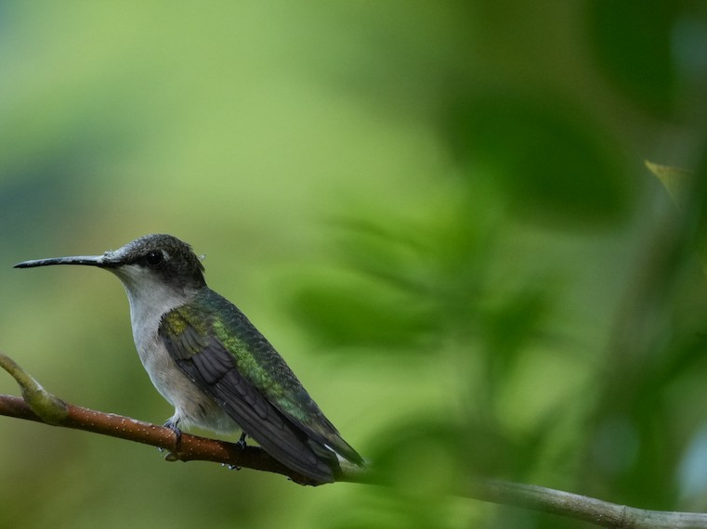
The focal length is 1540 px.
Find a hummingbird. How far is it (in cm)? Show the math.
Position in the image: (215, 358)
Edges: (107, 251), (334, 475)
Apparent span = √((334 - 107)² + (475 - 251)²) = 319 px
Physical span ≈ 5.9 cm
Distance = focal length · physical span / apparent span = 1540 · 5.9 / 319 = 28.5 cm
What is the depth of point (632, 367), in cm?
12.8
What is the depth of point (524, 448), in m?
0.131
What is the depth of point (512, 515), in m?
0.132
